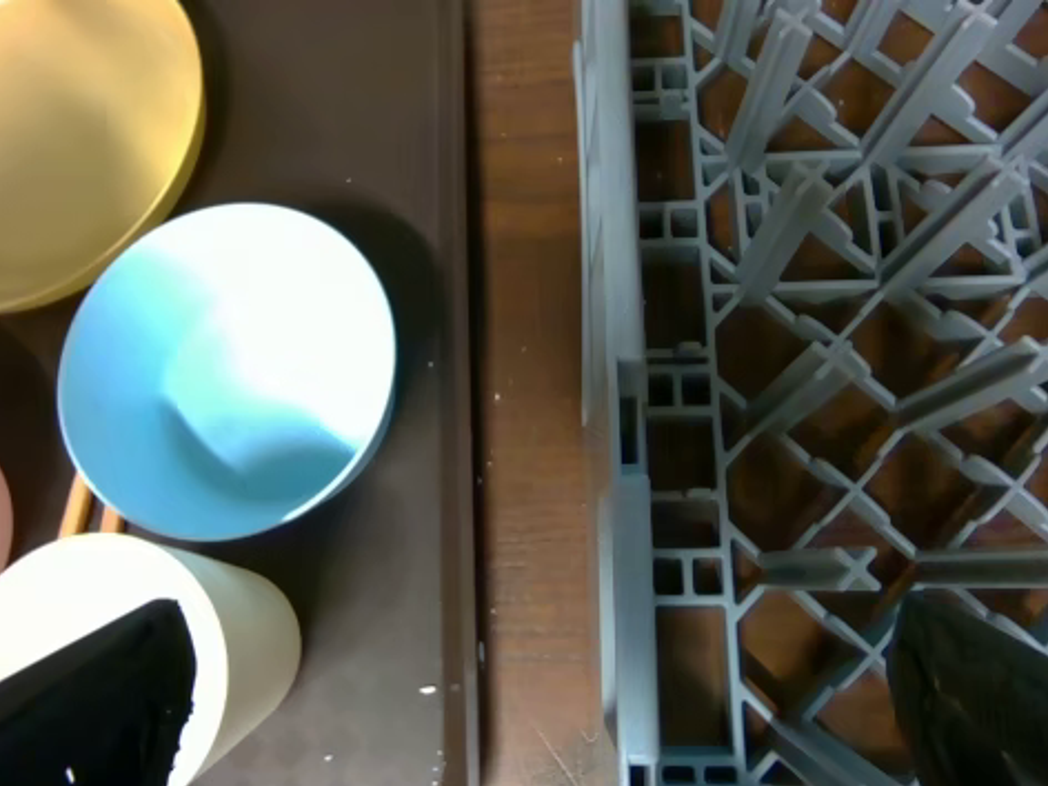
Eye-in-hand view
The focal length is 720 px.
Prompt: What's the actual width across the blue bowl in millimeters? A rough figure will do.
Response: The physical width of the blue bowl comes out to 115 millimeters.

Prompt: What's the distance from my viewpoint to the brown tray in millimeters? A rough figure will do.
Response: In camera coordinates, the brown tray has a depth of 319 millimeters.

